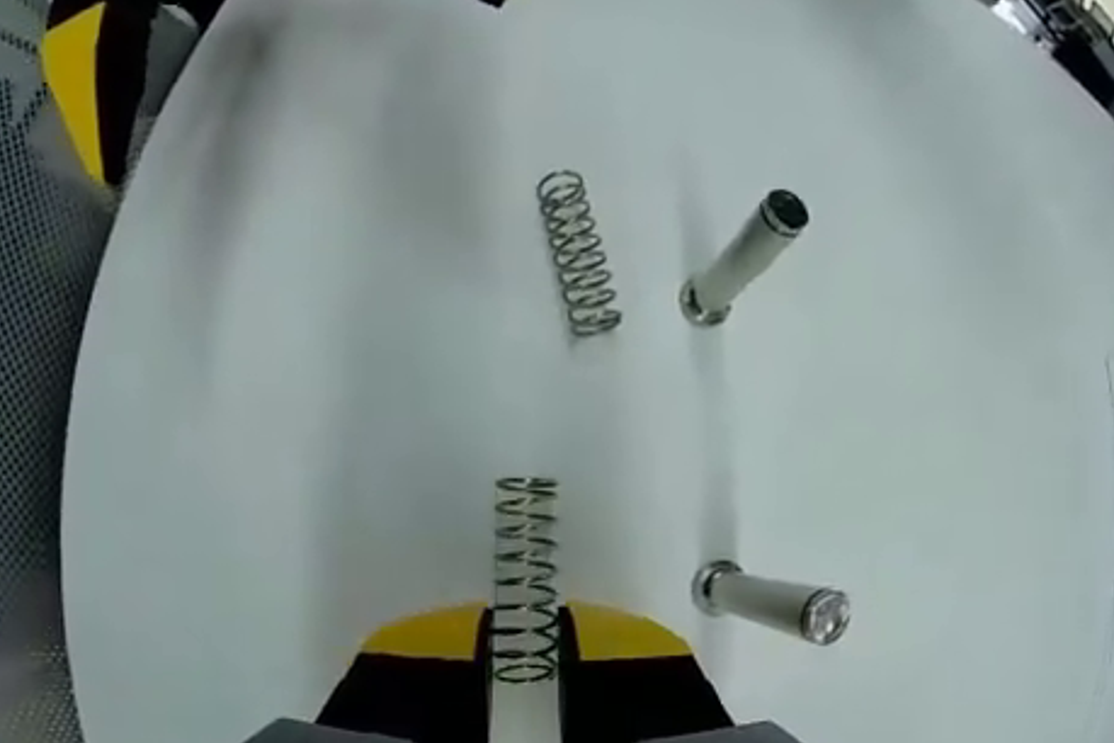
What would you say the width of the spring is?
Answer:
Around 1.7 cm.
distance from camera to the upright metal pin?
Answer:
Around 9.5 cm.
